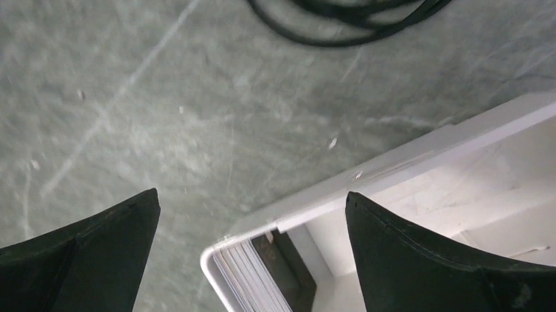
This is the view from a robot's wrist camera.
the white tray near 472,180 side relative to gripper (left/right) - Right.
